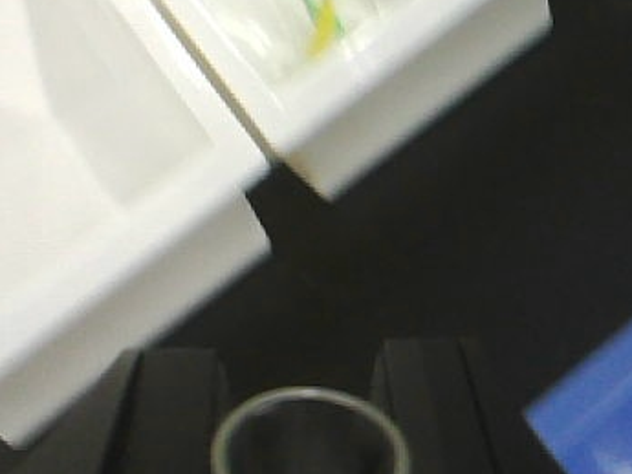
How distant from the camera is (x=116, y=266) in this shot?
0.312 meters

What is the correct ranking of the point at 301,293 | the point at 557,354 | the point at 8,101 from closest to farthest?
1. the point at 557,354
2. the point at 301,293
3. the point at 8,101

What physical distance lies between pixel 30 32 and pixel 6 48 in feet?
0.050

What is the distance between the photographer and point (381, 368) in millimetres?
107

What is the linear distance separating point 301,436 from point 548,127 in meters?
0.294

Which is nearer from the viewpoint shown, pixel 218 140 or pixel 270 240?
pixel 218 140

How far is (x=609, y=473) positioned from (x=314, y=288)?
5.50 inches

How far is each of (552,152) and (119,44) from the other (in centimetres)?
17.4

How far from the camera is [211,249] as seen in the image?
1.154 ft

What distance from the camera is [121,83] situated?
378 millimetres

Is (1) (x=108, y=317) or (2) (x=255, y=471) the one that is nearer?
(2) (x=255, y=471)

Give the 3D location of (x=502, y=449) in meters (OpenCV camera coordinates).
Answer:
(0.018, 0.020, 0.089)

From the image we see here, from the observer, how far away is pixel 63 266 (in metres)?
0.310

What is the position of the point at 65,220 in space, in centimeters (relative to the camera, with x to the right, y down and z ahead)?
(-12.2, -0.8, 43.6)

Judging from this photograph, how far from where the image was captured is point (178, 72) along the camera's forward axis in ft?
1.044

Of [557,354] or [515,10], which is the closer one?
[557,354]

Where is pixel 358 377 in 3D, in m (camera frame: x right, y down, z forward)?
(0.014, 0.049, 0.321)

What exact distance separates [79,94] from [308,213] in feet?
0.511

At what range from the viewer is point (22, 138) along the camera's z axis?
493mm

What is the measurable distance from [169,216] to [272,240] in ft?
0.240

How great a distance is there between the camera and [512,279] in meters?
0.322

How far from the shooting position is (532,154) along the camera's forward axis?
1.168 ft

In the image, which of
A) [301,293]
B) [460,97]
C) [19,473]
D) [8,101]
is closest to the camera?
[19,473]
